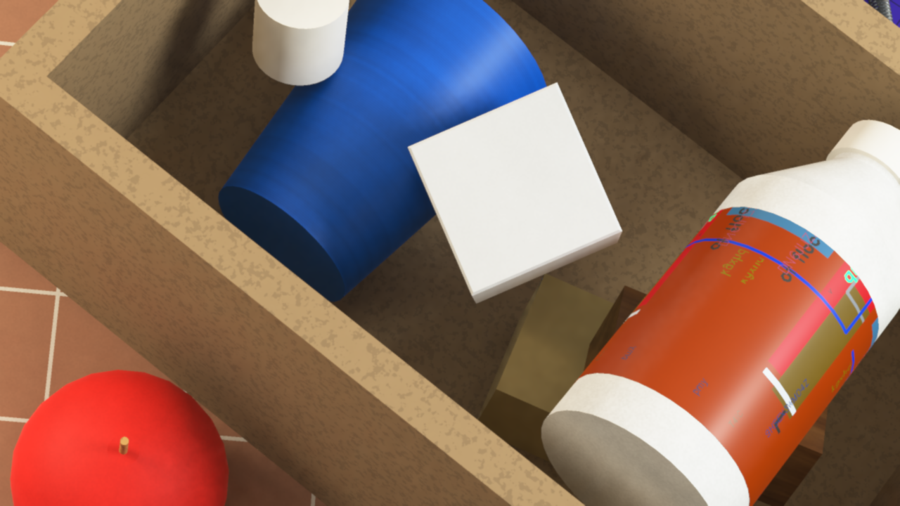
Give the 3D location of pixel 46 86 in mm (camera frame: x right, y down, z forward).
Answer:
(-116, -48, 692)

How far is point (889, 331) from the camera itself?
32.93 inches

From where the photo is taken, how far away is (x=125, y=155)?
689mm

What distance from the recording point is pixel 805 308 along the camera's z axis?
2.276 ft

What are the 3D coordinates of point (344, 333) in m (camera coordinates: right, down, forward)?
(-0.030, 0.023, 0.680)

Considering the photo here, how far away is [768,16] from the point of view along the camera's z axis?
76.0 centimetres

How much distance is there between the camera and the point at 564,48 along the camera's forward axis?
856 mm

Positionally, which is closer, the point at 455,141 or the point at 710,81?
the point at 455,141

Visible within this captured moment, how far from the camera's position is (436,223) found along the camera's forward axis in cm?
82.4

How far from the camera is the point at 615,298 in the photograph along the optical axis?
825 mm

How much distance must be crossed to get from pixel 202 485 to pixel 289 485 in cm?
6.3

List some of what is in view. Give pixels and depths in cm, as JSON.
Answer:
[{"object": "cube", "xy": [516, 192], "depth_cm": 71.3}, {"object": "cap", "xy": [299, 39], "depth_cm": 74.5}]

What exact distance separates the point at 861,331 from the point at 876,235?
0.03 metres

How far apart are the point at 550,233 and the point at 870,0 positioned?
0.724 feet

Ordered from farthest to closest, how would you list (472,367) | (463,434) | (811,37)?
(472,367) → (811,37) → (463,434)

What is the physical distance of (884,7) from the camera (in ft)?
2.86

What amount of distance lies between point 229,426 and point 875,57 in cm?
24.0

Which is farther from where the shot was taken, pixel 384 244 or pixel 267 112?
pixel 267 112
